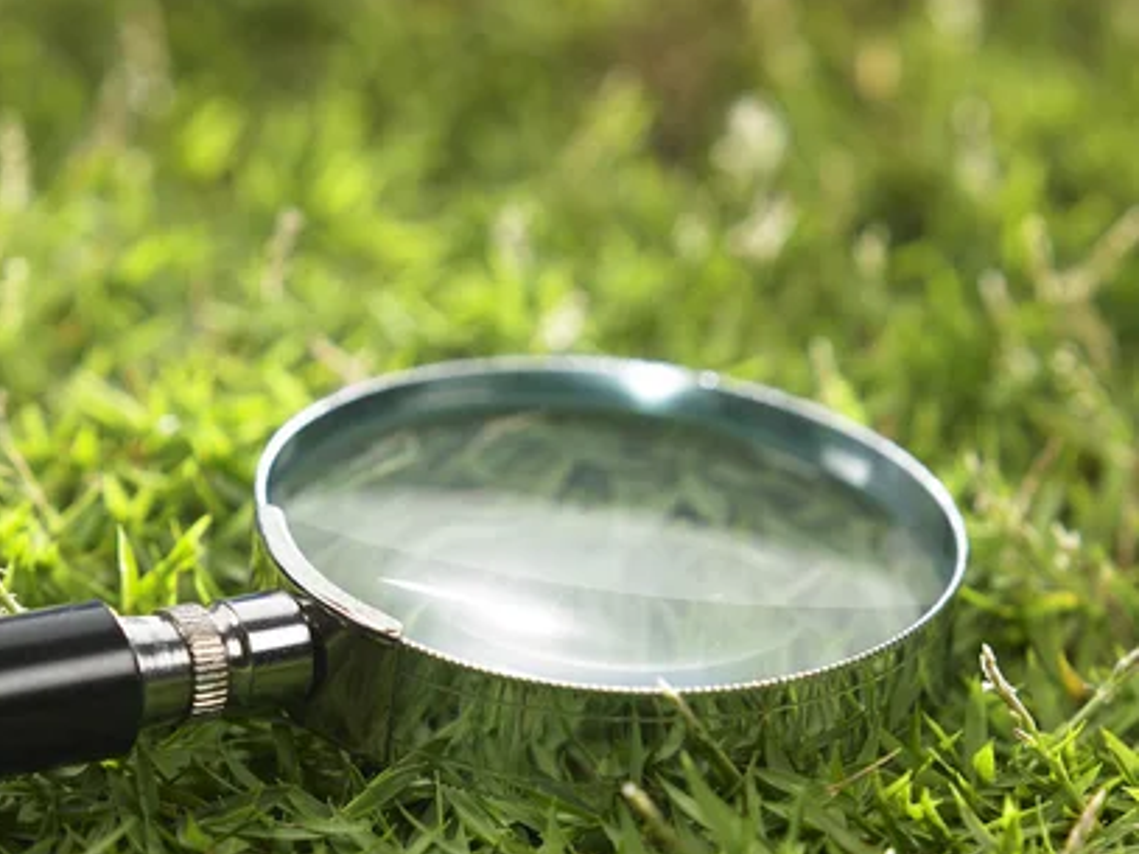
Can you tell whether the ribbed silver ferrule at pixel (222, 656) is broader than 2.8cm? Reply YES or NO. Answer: NO
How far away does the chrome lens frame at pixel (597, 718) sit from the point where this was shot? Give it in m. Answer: About 0.313m.
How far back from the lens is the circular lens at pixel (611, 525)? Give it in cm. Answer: Depth: 35.1cm.
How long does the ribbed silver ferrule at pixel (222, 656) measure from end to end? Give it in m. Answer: I'd guess 0.018m.
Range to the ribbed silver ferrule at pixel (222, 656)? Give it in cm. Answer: Close to 31.6cm.
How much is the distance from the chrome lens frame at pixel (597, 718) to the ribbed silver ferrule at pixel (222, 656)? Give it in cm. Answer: About 4.0cm.
